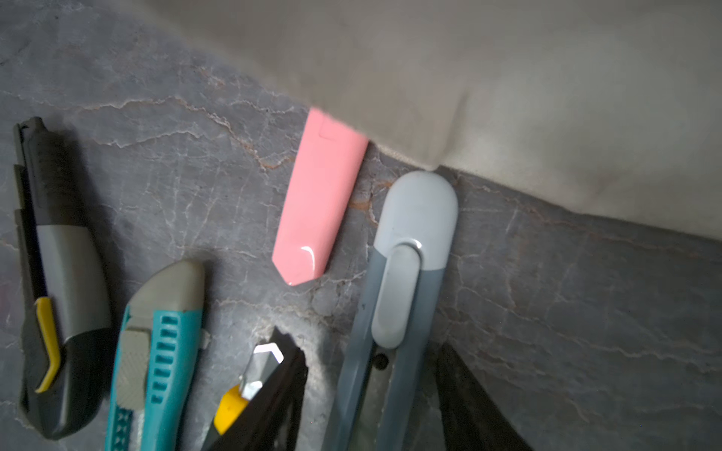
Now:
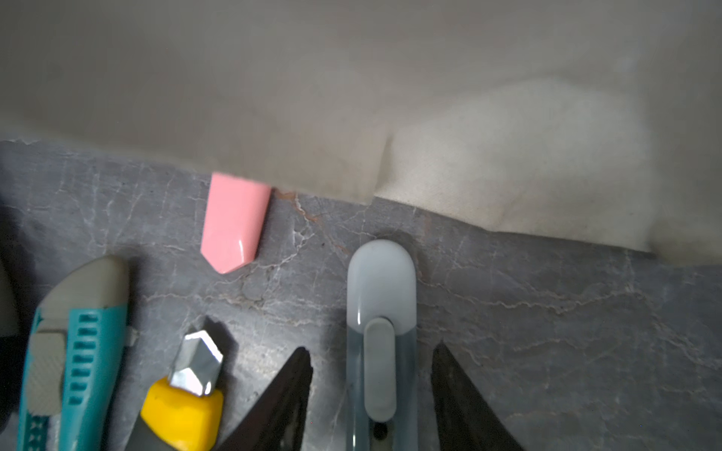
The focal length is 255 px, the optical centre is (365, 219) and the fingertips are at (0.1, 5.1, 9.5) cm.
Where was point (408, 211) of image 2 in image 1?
[501, 230]
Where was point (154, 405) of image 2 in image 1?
[226, 415]
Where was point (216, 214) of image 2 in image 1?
[291, 216]
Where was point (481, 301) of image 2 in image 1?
[591, 344]
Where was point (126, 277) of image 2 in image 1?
[202, 280]
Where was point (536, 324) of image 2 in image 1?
[670, 382]
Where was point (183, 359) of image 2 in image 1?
[254, 372]
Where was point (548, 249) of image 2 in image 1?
[689, 288]
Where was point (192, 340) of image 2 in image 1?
[263, 353]
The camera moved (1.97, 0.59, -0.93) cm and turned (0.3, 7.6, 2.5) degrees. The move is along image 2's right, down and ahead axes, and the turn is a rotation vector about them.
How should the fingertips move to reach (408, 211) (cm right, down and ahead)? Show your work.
Match in image 1: (501, 230)
Lens distortion: small
With the camera's turn undone = (501, 230) rotated by (-0.3, -7.6, -2.5) degrees = (461, 226)
Disparity in x = 461 - 408 = 53 px
Pixels from centre = 461 - 365 = 96 px
Depth = (focal length * move right - pixels from centre * move ahead) / disparity = (255 * 1.97 - 96 * (-0.93)) / 53 = (502.35 - (-89.28)) / 53 = 591.63 / 53 = 11.2 cm
Right of the camera = (x - centre x) * depth / focal length = (408 - 365) * 11.2 / 255 = 1.9 cm
Down from the camera = (y - centre y) * depth / focal length = (211 - 219) * 11.2 / 255 = -0.4 cm
From the fingertips = (right, down, depth) - fingertips = (1.9, -0.4, 11.2) - (0.1, 5.1, 9.5) = (1.8, -5.5, 1.7) cm
Between the fingers? no
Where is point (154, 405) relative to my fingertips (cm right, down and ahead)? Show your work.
Match in image 1: (226, 415)
Lens distortion: small
With the camera's turn undone = (226, 415) rotated by (-0.3, -7.6, -2.5) degrees = (188, 441)
Disparity in y = 441 - 405 = 36 px
Pixels from centre = 441 - 219 = 222 px
Depth = (focal length * move down - pixels from centre * move ahead) / disparity = (255 * 0.59 - 222 * (-0.93)) / 36 = (150.45 - (-206.46)) / 36 = 356.91 / 36 = 9.9 cm
Right of the camera ~ -8.3 cm
Down from the camera ~ 6.8 cm
From the fingertips = (right, down, depth) - fingertips = (-8.3, 6.8, 9.9) - (0.1, 5.1, 9.5) = (-8.4, 1.7, 0.4) cm
Between the fingers? no
